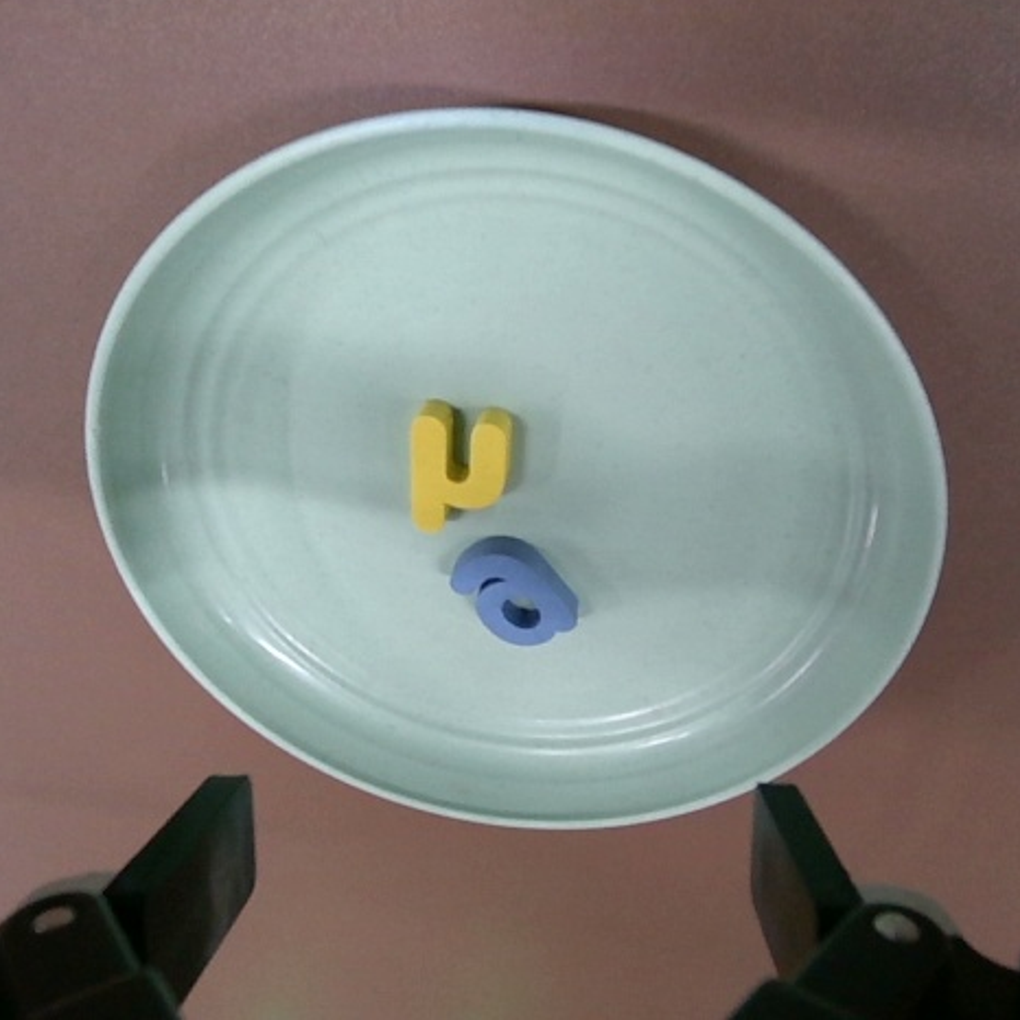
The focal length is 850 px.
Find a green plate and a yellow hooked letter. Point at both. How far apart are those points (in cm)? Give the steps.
Green plate: pixel (727, 342), depth ≈ 18.7 cm
Yellow hooked letter: pixel (432, 469), depth ≈ 20.4 cm
Difference across the image ≈ 7.3 cm
Depth difference = 20.4 - 18.7 = 1.7 cm
Total distance = √(difference across the image² + depth difference²) = √(7.3² + 1.7²) = 7.5 cm
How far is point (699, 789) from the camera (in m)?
0.241
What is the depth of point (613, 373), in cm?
19.5
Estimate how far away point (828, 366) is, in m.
0.181
